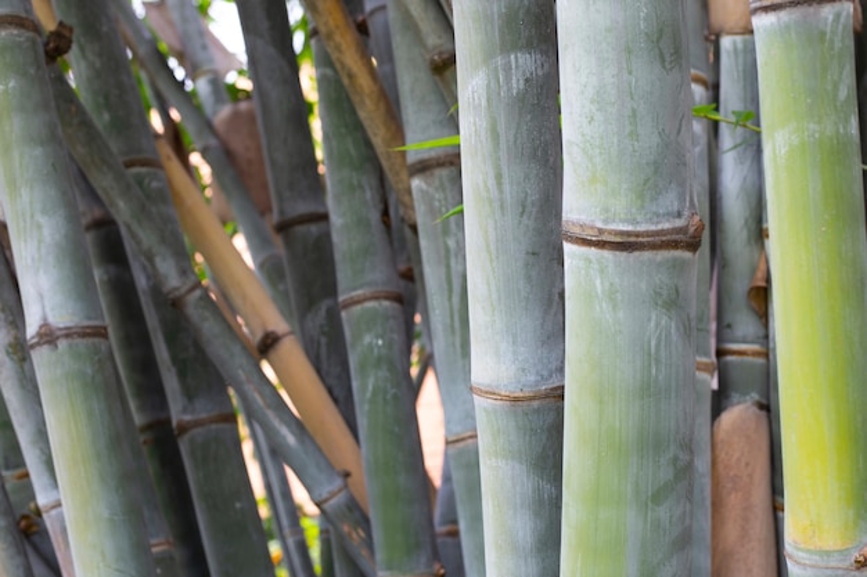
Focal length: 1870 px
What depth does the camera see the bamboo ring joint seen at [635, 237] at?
56 inches
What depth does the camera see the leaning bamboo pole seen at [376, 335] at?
83 inches
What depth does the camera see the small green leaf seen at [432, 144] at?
66 inches
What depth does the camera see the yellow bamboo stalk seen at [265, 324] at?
86 inches
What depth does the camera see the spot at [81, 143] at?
80 inches
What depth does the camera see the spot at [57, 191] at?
74 inches
